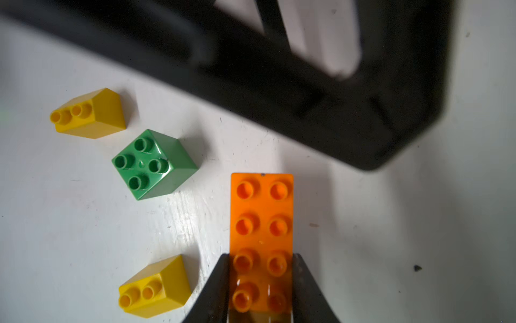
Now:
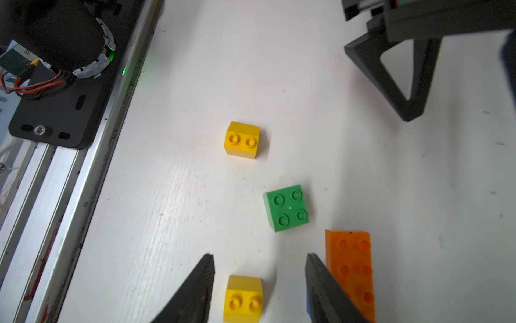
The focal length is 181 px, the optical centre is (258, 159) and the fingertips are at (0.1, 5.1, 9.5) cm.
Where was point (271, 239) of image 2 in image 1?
[178, 208]
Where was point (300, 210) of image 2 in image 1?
[153, 161]
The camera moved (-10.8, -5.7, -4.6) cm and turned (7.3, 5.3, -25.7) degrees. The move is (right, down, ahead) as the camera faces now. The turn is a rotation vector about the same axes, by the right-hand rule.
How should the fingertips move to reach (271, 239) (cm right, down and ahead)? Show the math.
In image 1: (178, 208)
Lens distortion: small
Without the rotation = (178, 208) rotated by (-7.3, -5.3, 25.7) degrees = (135, 189)
Parallax in x = 135 - 271 = -136 px
Pixels from centre = 135 - 258 = -123 px
Depth = (focal length * move right - pixels from centre * move ahead) / parallax = (181 * (-10.8) - (-123) * (-4.6)) / (-136) = (-1954.8 - 565.8) / (-136) = -2520.6 / (-136) = 18.5 cm
Right of the camera ~ 1.3 cm
Down from the camera ~ 7.6 cm
Offset = (right, down, depth) - fingertips = (1.3, 7.6, 18.5) - (0.1, 5.1, 9.5) = (1.2, 2.5, 9.0) cm
Is that point where the fingertips would close? no
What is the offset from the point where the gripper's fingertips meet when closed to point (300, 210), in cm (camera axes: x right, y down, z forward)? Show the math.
In image 1: (153, 161)
Lens distortion: small
Without the rotation = (153, 161) rotated by (-7.3, -5.3, 25.7) degrees = (136, 132)
Parallax in x = 136 - 300 = -164 px
Pixels from centre = 136 - 258 = -122 px
Depth = (focal length * move right - pixels from centre * move ahead) / parallax = (181 * (-10.8) - (-122) * (-4.6)) / (-164) = (-1954.8 - 561.2) / (-164) = -2516 / (-164) = 15.3 cm
Right of the camera ~ 3.5 cm
Down from the camera ~ 4.0 cm
Offset = (right, down, depth) - fingertips = (3.5, 4.0, 15.3) - (0.1, 5.1, 9.5) = (3.4, -1.1, 5.8) cm
Is that point where the fingertips would close? no
